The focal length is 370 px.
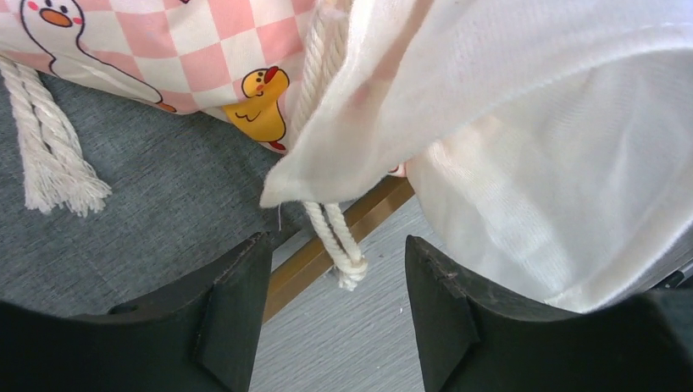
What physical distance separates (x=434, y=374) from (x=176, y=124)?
0.599 ft

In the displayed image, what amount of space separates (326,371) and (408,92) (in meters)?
0.252

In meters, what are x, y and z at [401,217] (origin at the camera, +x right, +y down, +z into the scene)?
(0.045, 0.017, 0.301)

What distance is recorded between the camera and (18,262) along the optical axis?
17.7 centimetres

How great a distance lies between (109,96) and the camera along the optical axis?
19.5cm

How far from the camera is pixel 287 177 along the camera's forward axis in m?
0.132

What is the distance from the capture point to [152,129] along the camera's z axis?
201 mm

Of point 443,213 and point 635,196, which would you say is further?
point 443,213

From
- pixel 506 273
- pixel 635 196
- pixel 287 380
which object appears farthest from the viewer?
pixel 287 380

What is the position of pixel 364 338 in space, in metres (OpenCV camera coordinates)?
(0.015, 0.116, 0.296)

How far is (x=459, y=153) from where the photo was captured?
144 mm

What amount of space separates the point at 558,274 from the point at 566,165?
41 mm

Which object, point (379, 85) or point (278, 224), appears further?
point (278, 224)

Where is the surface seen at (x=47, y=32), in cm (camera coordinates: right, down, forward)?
(-10.7, -5.9, 12.9)

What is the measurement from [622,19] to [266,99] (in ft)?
0.391

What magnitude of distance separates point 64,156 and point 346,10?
0.530ft

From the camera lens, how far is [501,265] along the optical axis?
5.63 inches

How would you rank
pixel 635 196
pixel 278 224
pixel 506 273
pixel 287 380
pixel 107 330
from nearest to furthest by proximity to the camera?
pixel 107 330, pixel 635 196, pixel 506 273, pixel 278 224, pixel 287 380

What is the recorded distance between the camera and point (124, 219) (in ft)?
0.635

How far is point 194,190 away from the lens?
20.4 cm

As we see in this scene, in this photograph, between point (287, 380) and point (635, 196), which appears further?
point (287, 380)

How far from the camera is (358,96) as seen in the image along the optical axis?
0.403ft

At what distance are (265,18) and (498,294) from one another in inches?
4.84
